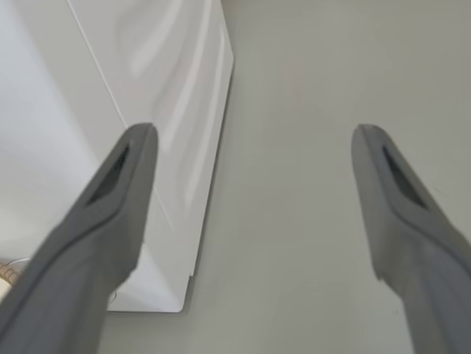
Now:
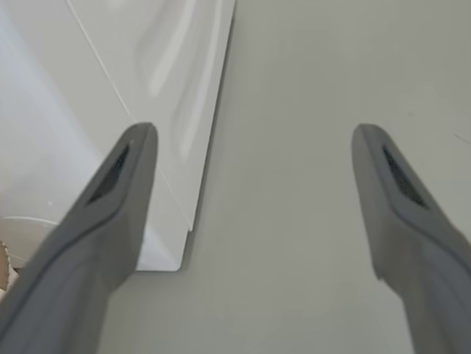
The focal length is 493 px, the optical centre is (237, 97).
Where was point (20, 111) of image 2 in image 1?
[56, 166]
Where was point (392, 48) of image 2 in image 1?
[378, 107]
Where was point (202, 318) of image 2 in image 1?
out of view
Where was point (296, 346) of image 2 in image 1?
out of view
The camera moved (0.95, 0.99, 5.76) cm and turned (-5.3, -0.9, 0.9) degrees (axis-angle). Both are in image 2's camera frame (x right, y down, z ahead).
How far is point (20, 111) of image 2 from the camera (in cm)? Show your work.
Match in image 1: (56, 166)
Lens distortion: small
Corrected for the turn = (56, 166) rotated by (5.3, 0.9, -0.9) degrees = (67, 122)
Disparity in x = 67 - 20 = 47 px
Pixels from centre = 67 - 237 = -170 px
Depth = (focal length * move right - pixels from centre * move ahead) / disparity = (493 * 0.95 - (-170) * 5.76) / 47 = (468.35 - (-979.2)) / 47 = 1447.55 / 47 = 30.8 cm
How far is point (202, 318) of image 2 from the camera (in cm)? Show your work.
Match in image 1: out of view, so can't triangulate
Depth by eye ≈ 46.6 cm
